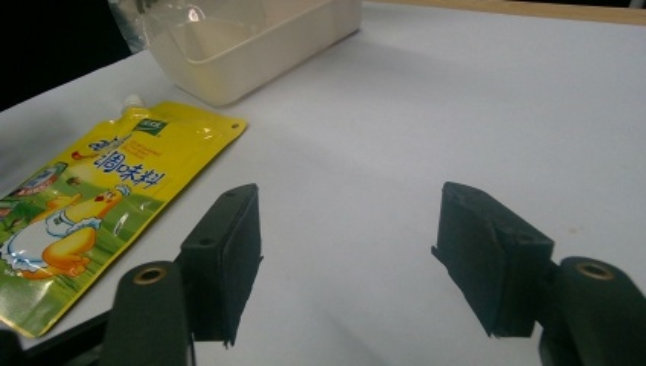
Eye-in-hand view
Looking at this photo, is the pouch seen at (84, 206) or point (313, 284) farther from where the picture was taken? the pouch seen at (84, 206)
How much deeper does point (81, 128) sit in the image than point (233, 232)? ~0.267 meters
Please estimate how far point (233, 232) lies from the pouch seen at (84, 206). ~0.209 meters
whether point (116, 234) is farther from the viewer than point (345, 87)
Write 1 for yes and 0 for no. 0
